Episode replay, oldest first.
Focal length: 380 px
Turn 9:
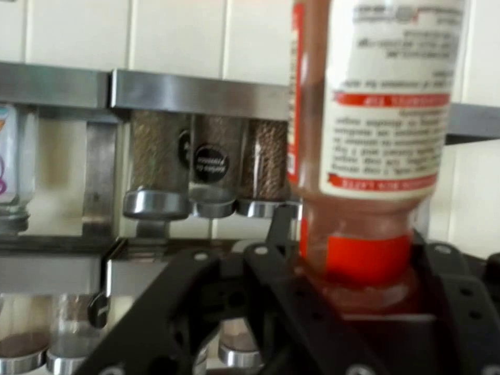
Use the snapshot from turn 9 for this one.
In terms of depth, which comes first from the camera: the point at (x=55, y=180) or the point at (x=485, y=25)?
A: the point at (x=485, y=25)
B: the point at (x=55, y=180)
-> B
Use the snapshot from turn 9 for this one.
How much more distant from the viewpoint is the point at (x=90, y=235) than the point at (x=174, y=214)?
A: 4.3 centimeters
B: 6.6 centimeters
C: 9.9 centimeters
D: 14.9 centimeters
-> B
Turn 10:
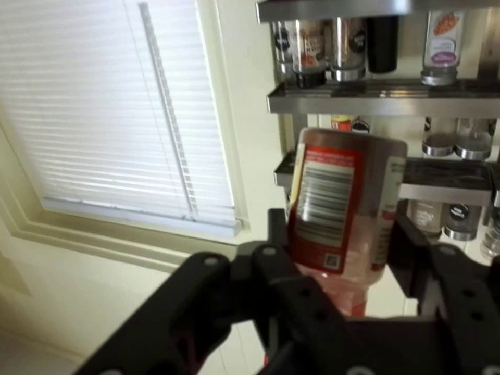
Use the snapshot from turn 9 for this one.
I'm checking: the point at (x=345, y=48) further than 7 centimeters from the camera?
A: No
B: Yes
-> B
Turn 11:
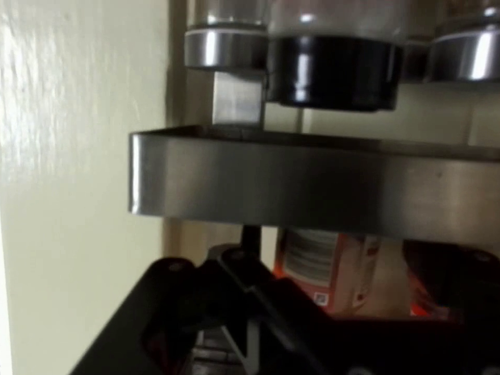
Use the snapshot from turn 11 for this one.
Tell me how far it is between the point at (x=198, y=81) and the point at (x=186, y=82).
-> 0.7 centimeters.
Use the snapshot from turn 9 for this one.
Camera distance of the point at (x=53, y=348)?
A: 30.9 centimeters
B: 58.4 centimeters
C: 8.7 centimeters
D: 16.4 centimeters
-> A
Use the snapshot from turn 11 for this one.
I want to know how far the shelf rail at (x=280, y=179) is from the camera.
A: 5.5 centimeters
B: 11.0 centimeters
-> B
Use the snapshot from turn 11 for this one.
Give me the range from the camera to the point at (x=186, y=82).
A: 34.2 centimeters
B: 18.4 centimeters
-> B
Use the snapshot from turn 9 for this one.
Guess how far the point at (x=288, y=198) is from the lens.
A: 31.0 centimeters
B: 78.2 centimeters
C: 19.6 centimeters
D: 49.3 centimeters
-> A
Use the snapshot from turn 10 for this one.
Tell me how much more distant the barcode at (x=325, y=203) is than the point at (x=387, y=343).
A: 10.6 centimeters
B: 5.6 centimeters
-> B
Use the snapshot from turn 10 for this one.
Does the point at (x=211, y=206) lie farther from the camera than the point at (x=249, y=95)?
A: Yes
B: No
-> A
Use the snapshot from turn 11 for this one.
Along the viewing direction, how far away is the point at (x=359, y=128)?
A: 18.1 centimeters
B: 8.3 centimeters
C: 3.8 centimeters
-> A
